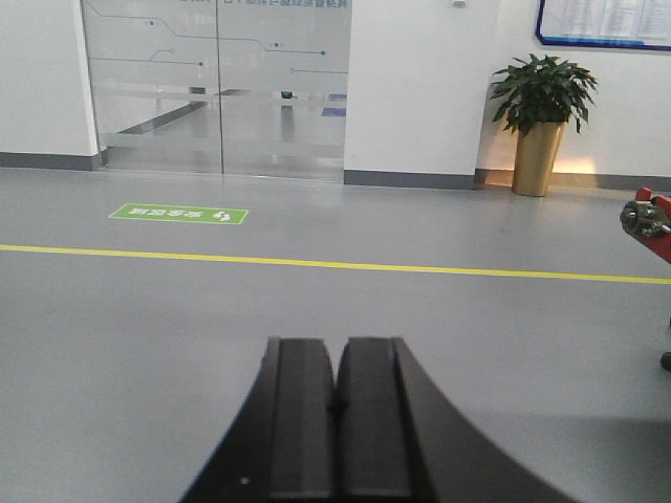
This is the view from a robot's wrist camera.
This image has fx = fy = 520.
(1) Depth estimate for the spot at 390,359, please. Measure in cm. Spell it out.
Solution: Twelve centimetres
(2) what's the real distance the spot at 485,199 to the spot at 610,396
Measure in cm. Spell it out.
Solution: Two hundred nine centimetres
(3) How much extra depth does the spot at 450,261 have over the spot at 152,423? Measure in cm. Spell it out.
Solution: One hundred thirteen centimetres
(4) Depth comparison between the spot at 610,396 and the spot at 485,199: which is farther?
Solution: The spot at 485,199
(5) Depth of the spot at 395,21 from the viewer? Measure in cm. Spell it out.
Solution: Three hundred forty-three centimetres
(6) Estimate the true distance between the spot at 395,21 and the spot at 152,423. Measure in cm. Spell it out.
Solution: Two hundred ninety-four centimetres
(7) depth from camera for the spot at 501,483
Measure in cm. Spell it out.
Solution: Eight centimetres
(8) For the log: distance between the spot at 450,261 and the spot at 390,359? Measure in cm. Spell it out.
Solution: Two hundred forty-nine centimetres
